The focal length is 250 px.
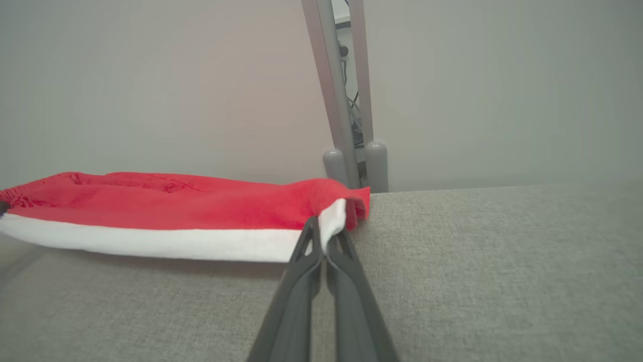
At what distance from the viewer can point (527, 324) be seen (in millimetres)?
104

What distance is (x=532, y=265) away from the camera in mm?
123

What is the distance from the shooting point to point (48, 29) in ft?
1.151

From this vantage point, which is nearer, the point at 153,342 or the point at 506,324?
the point at 506,324

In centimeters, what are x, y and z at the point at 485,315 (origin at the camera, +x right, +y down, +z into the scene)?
(7.5, 5.2, 11.1)

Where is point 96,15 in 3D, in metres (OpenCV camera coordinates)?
(-0.314, -0.259, 0.329)

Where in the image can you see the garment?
(151, 200)

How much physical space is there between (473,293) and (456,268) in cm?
1.5

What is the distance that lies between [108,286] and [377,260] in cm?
19.5

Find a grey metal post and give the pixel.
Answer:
(328, 75)

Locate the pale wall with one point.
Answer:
(151, 75)

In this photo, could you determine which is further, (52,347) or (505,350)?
(52,347)

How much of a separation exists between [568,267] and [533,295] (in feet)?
0.090

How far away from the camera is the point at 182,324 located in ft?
0.462

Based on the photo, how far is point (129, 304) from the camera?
16.1cm

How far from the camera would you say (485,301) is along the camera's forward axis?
0.115m

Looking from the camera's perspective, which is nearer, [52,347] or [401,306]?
[401,306]

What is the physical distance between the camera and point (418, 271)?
0.135 m

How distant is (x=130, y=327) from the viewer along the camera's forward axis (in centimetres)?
14.6
